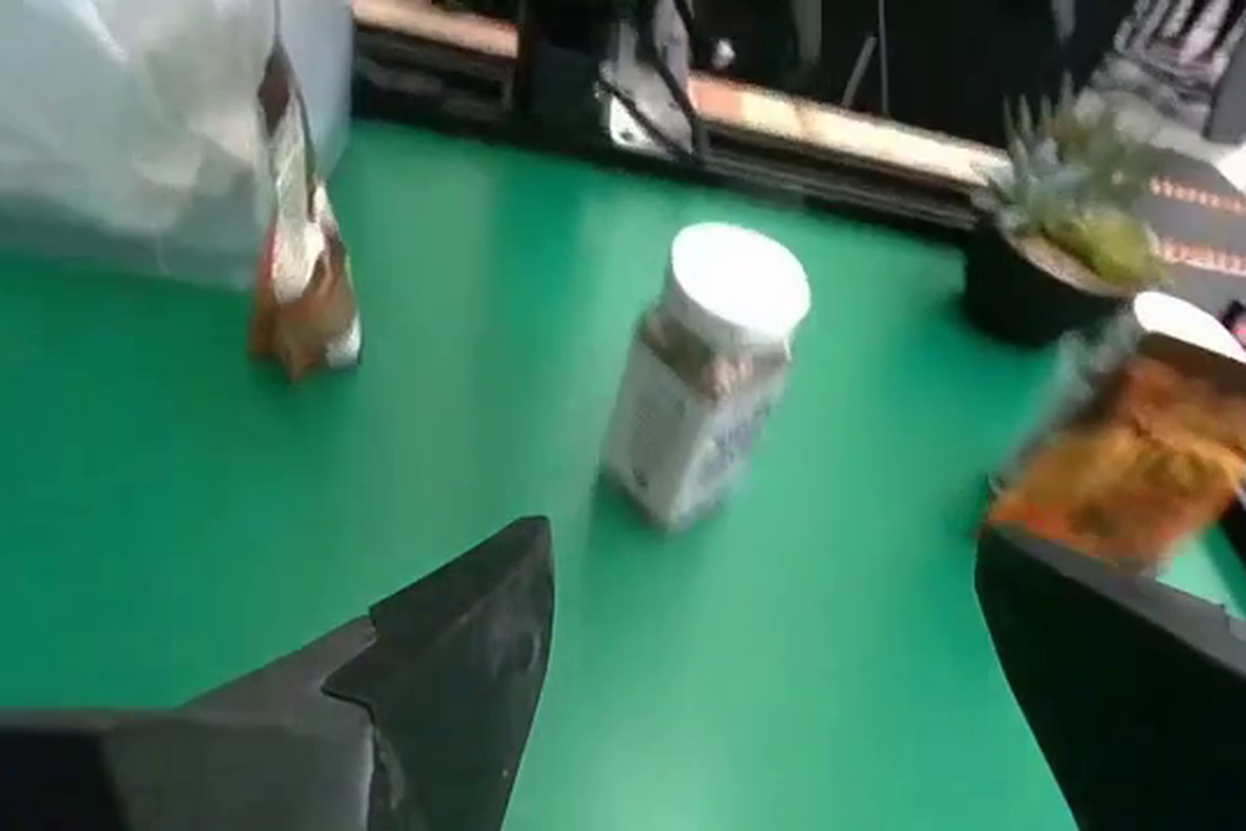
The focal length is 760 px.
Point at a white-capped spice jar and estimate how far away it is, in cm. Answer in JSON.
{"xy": [704, 381], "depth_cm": 24.2}
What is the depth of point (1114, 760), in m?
0.08
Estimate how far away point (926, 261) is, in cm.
50.2
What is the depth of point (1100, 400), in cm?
27.1
